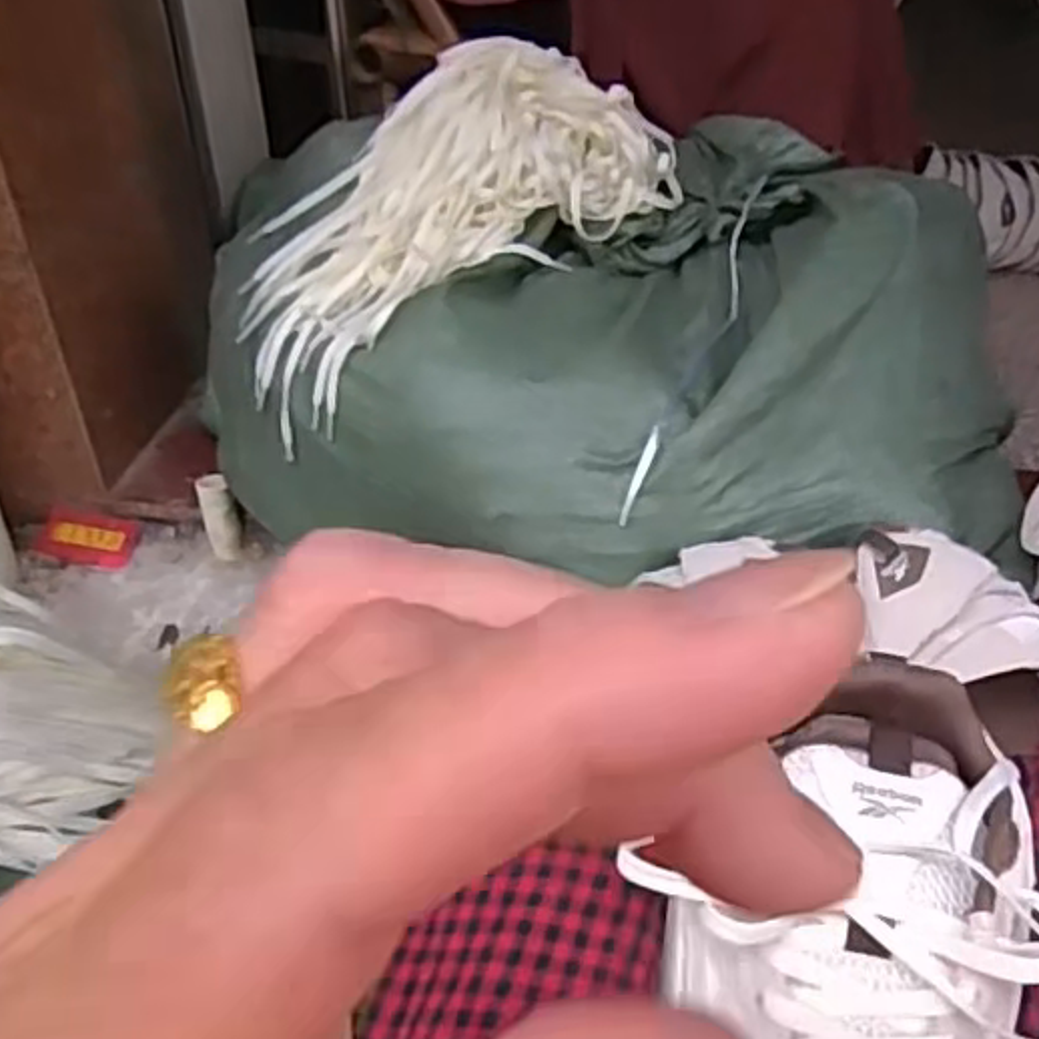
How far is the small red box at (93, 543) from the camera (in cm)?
108.4
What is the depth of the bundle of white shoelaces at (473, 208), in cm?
92.5
